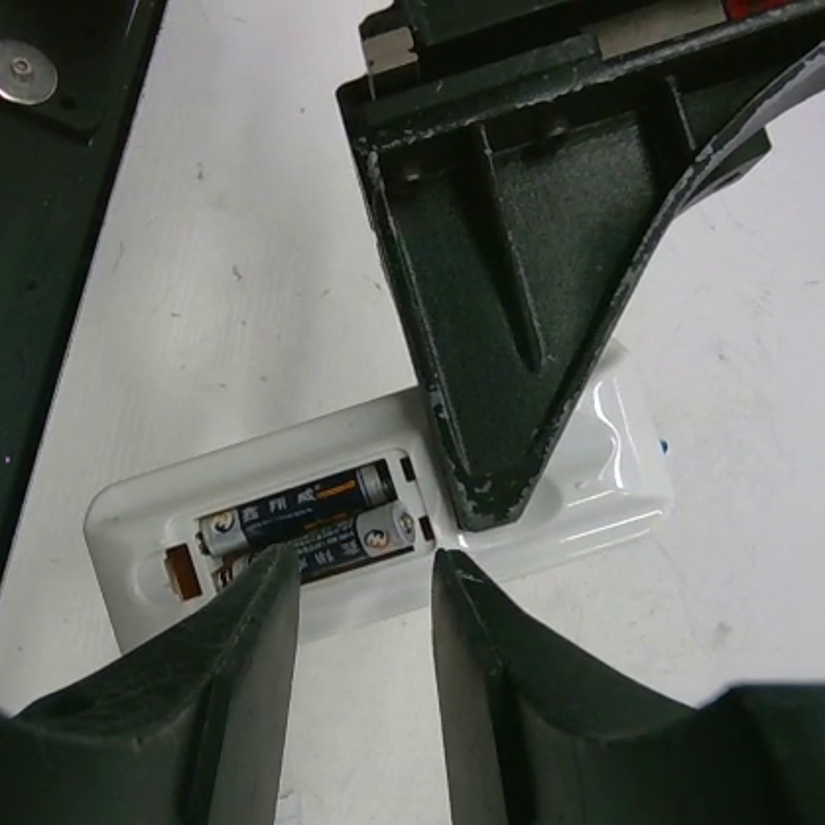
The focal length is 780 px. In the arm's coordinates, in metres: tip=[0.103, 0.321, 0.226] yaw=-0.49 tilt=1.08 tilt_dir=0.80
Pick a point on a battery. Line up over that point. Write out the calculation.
Battery: at (292, 512)
Going straight down, the gripper lands at: (317, 569)
Error right in the picture ≈ -0.004 m
Error up in the picture ≈ 0.012 m
Picture right, in the arm's axes = (cos(yaw), sin(yaw)) = (cos(-0.49), sin(-0.49)) = (0.882, -0.471)
Picture up, in the arm's axes = (-sin(yaw), cos(yaw)) = (0.471, 0.882)
Move = error right × picture right + error up × picture up = -0.004 × (0.882, -0.471) + 0.012 × (0.471, 0.882) = (0.002, 0.012) m
Target = tip + move = (0.103, 0.321) + (0.002, 0.012) = (0.105, 0.333) m
Distance to move = √(0.002² + 0.012²) = 0.012 m
Lined up to begin with (within 0.02 m)? 0.012 < 0.02, so yes
